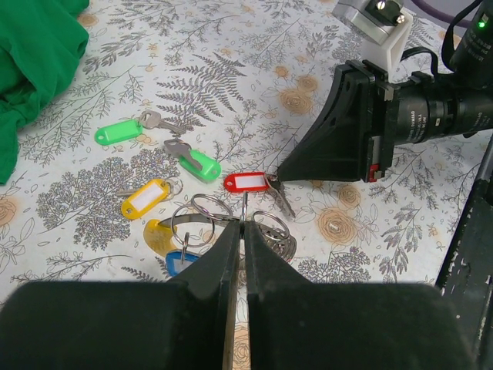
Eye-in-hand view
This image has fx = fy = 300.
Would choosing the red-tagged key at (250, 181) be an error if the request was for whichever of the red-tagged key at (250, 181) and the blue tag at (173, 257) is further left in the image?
Yes.

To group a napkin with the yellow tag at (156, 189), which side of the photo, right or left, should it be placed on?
Left.

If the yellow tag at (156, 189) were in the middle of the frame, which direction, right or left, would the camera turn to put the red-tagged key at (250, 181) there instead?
Right.

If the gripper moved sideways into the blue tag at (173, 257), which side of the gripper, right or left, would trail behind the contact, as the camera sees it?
Right.

